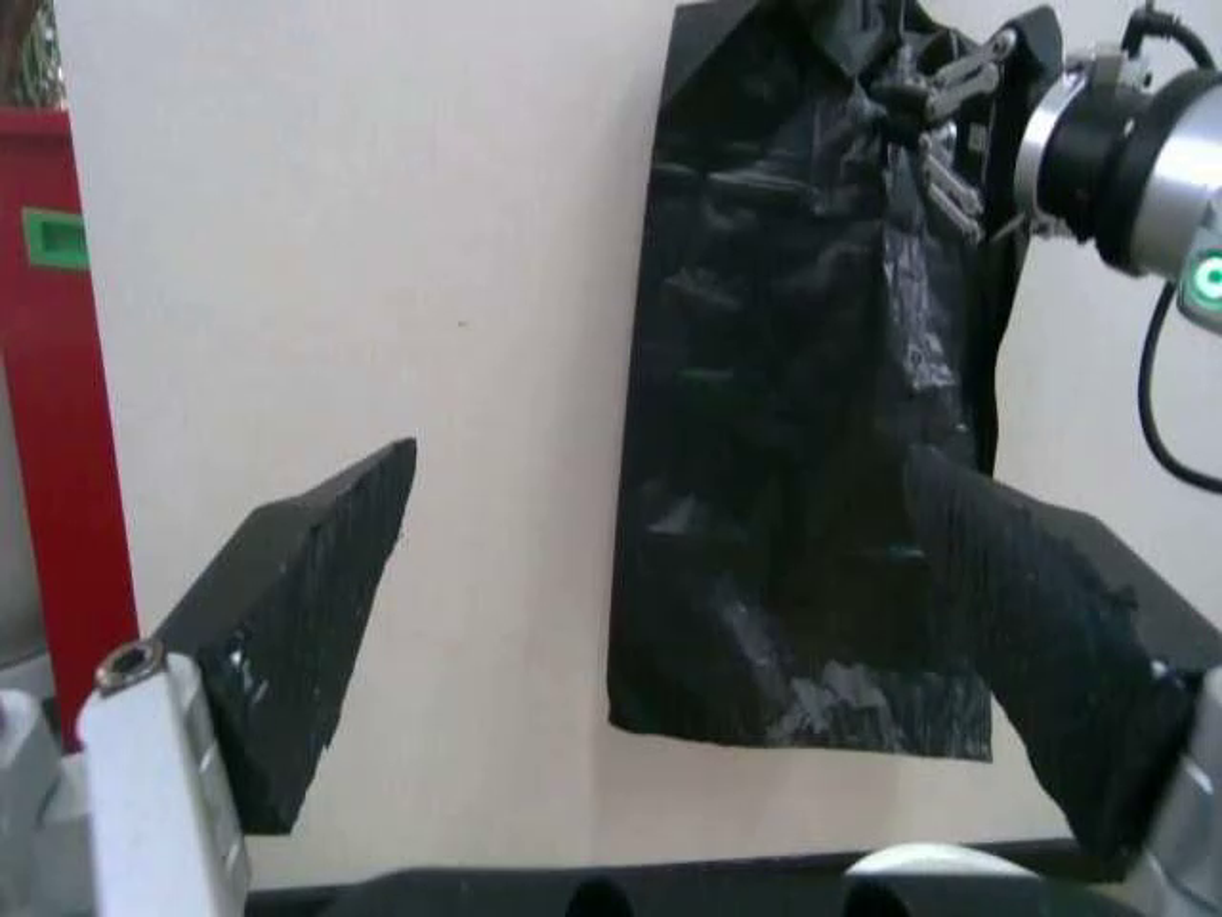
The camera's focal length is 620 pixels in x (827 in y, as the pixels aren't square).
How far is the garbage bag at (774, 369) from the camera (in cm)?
51.5
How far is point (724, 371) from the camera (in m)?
0.47
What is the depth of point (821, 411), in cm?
48.2
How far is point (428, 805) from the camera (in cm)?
61.7
